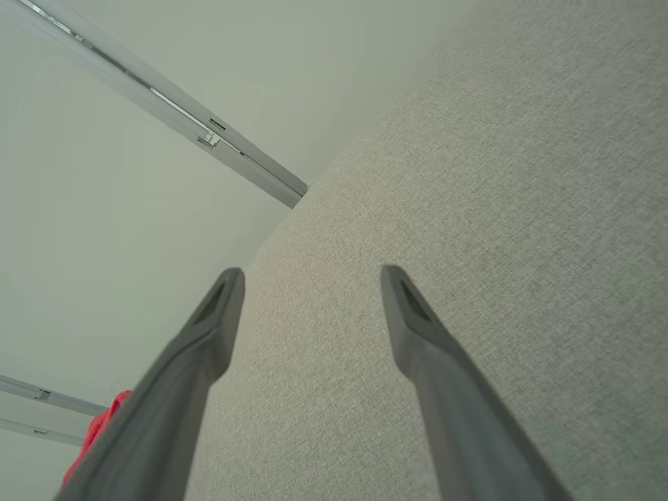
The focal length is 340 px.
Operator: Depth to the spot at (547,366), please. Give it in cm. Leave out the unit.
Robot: 15.6
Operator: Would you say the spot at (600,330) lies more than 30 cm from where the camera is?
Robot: No.
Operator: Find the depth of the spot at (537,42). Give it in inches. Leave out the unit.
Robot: 10.5
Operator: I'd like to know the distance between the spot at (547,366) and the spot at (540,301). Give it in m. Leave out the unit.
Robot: 0.030
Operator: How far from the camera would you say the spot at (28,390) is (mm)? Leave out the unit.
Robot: 891
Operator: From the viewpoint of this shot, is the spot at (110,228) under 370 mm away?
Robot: No.
